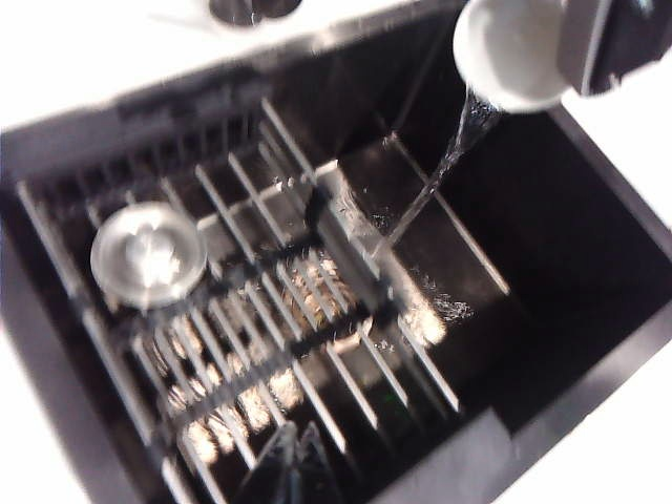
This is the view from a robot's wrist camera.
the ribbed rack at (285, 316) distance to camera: 40.4 centimetres
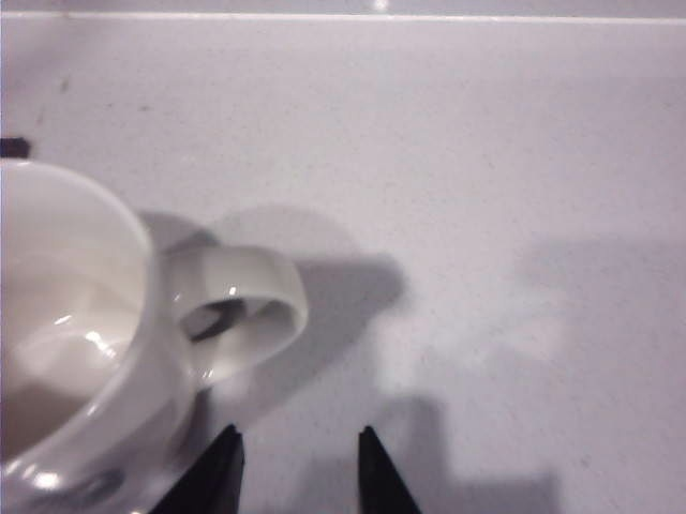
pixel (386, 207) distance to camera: 25.0 centimetres
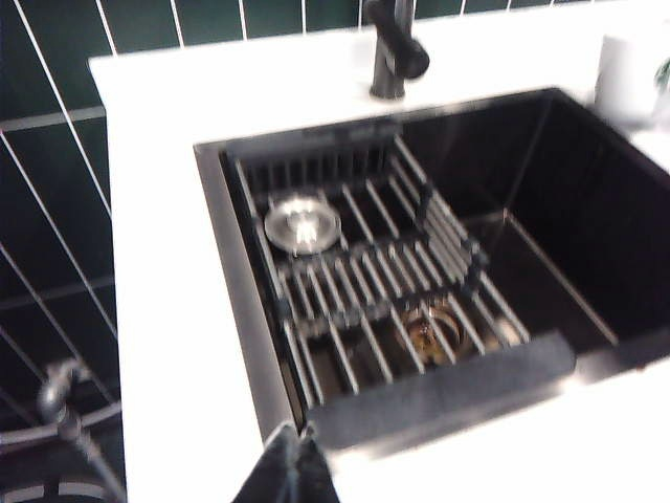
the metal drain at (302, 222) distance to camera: 53.6 centimetres
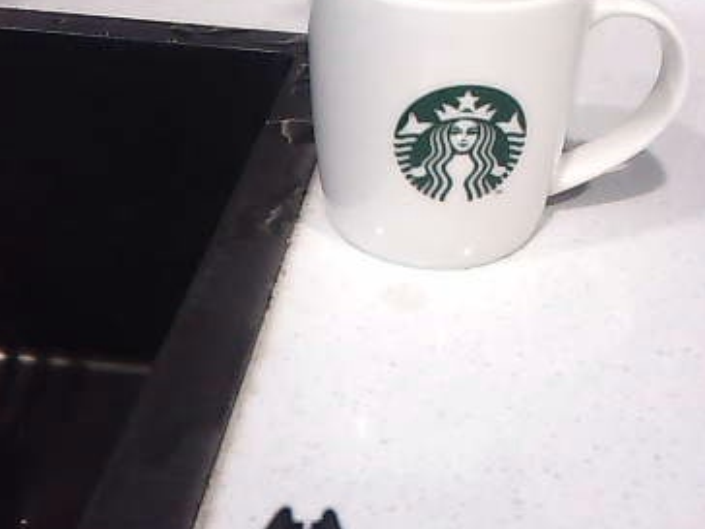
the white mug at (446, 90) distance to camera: 24.2 centimetres
